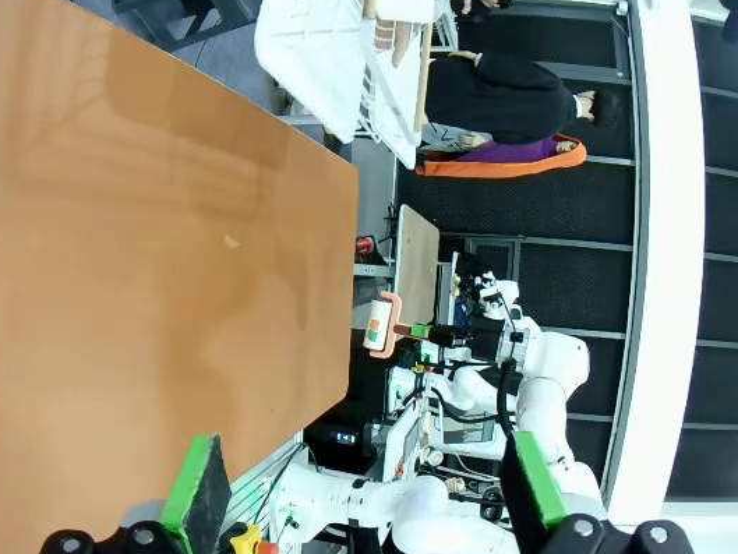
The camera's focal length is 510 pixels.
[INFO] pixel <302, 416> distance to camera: 0.995 m.
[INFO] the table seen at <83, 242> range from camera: 0.433 m.
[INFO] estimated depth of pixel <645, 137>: 3.136 m.
